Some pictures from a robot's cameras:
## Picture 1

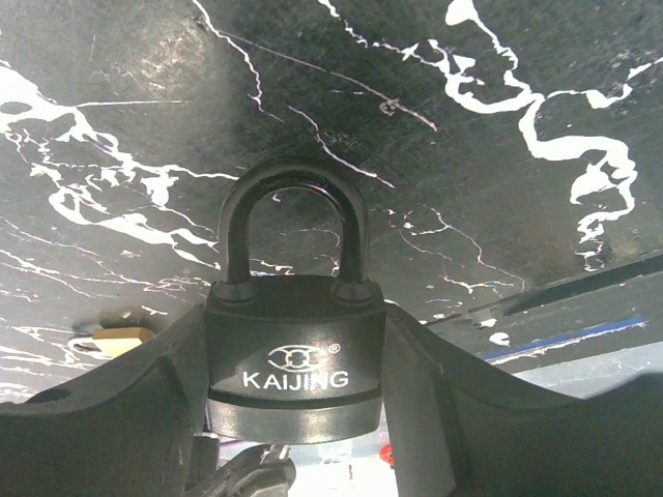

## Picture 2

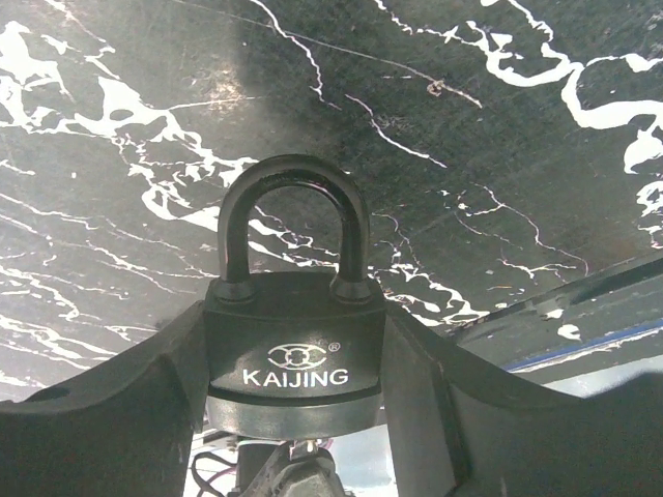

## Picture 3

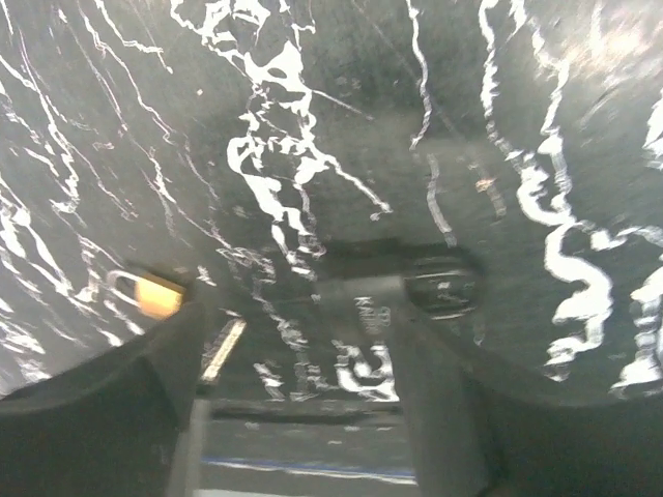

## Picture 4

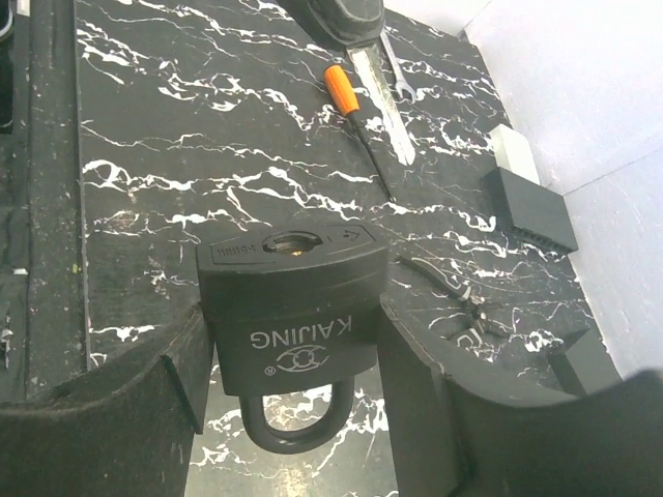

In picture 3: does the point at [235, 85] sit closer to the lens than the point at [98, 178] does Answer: Yes.
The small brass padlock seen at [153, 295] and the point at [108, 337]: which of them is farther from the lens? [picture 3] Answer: The point at [108, 337].
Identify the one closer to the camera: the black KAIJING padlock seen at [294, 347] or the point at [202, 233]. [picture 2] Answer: The black KAIJING padlock seen at [294, 347].
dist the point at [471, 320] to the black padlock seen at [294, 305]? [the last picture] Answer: 44.9 cm.
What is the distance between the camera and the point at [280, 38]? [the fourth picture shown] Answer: 55.5 cm.
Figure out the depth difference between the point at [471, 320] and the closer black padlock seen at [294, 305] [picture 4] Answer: 40.8 cm.
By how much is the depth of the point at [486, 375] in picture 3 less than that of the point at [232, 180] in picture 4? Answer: 34.1 cm.
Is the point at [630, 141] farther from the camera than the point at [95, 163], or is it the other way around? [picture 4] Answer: The point at [630, 141].
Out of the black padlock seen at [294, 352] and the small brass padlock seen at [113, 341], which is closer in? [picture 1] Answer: The black padlock.
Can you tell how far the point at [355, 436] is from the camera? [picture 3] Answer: 37.4 cm.
